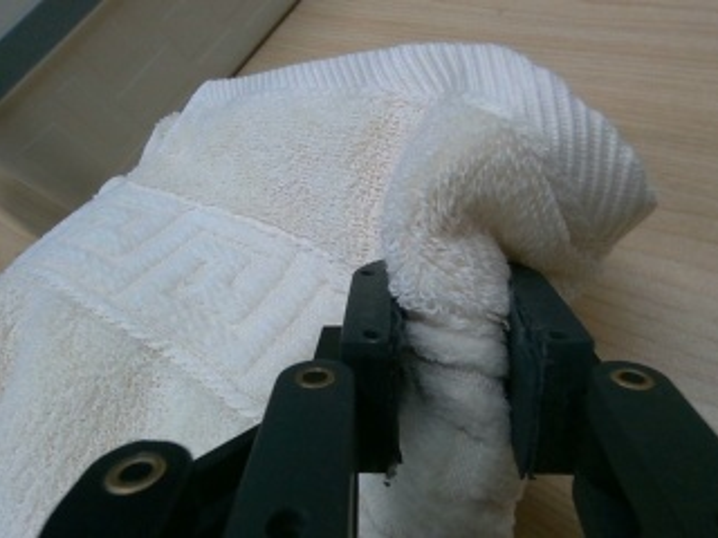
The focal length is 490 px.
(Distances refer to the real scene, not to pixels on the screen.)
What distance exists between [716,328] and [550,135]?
7.8cm

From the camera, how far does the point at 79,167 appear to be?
0.849 ft

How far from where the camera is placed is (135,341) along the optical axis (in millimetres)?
110

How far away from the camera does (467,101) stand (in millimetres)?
93

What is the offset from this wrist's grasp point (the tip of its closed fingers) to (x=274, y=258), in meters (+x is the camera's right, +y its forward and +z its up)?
(-0.038, 0.005, 0.009)

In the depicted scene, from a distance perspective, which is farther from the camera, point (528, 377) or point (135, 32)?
point (135, 32)

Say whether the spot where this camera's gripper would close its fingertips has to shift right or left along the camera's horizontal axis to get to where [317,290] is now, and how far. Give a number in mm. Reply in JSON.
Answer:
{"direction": "left", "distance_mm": 27}

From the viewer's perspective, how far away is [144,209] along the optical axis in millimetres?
166

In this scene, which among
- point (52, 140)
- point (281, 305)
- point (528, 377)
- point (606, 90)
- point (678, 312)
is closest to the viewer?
point (528, 377)

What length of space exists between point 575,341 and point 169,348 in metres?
0.080

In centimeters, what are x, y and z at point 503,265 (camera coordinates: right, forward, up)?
(2.7, 8.8, 0.1)

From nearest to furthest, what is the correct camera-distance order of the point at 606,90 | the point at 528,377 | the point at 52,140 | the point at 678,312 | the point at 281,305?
the point at 528,377 → the point at 281,305 → the point at 678,312 → the point at 606,90 → the point at 52,140

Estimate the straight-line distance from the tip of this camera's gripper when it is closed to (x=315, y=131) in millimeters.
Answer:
56

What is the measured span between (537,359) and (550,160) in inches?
1.43

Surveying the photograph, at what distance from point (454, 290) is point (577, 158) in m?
0.033

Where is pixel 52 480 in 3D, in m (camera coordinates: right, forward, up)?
(-0.061, 0.103, -0.042)

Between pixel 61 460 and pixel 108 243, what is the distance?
6.9 centimetres

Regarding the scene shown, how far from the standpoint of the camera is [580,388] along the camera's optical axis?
70mm

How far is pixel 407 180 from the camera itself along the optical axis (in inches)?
3.50

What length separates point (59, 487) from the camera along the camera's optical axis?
10.2cm

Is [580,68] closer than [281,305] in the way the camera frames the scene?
No

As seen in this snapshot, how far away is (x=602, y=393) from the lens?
63 mm

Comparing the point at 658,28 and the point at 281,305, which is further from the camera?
the point at 658,28

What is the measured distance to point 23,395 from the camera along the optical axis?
0.117 metres

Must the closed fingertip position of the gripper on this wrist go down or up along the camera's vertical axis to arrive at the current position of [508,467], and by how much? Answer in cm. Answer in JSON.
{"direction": "down", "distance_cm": 2.8}

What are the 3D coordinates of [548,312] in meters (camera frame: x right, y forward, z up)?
(0.031, 0.076, -0.007)

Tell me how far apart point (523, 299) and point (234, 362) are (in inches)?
2.21
